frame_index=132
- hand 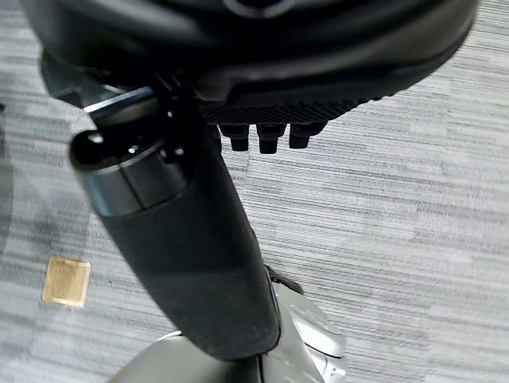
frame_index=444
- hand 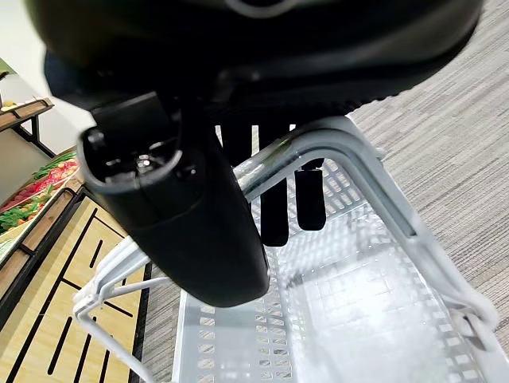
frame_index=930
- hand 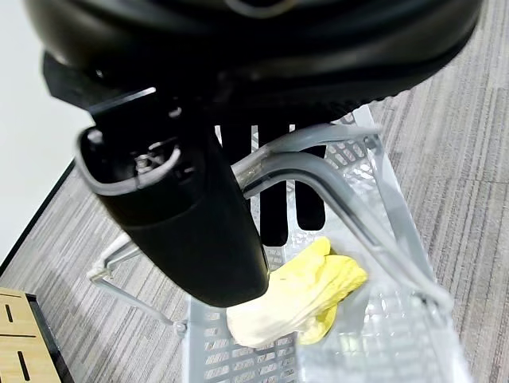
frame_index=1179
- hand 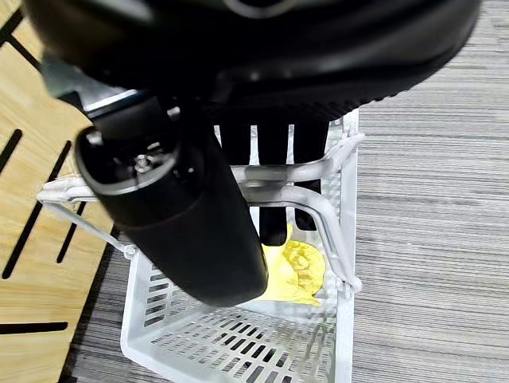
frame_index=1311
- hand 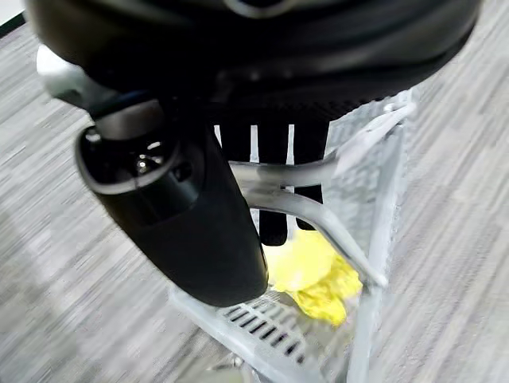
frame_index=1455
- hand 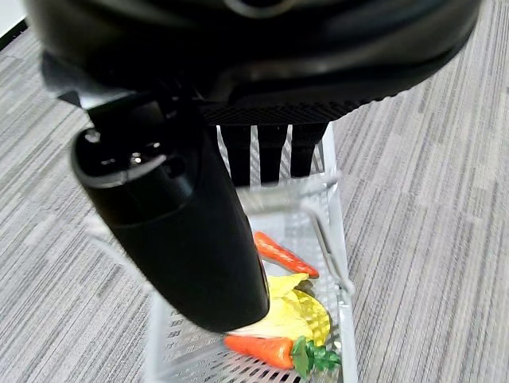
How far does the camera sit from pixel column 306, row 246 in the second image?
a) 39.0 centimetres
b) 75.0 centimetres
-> a
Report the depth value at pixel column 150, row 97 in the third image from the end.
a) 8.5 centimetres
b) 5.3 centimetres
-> b
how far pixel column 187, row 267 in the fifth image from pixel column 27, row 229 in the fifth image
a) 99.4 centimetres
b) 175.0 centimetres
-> a
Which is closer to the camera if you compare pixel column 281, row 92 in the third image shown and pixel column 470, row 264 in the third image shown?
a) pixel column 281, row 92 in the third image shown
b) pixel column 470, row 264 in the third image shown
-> a
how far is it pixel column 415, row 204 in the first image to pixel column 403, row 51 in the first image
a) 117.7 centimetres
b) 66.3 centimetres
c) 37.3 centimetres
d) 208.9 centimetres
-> b
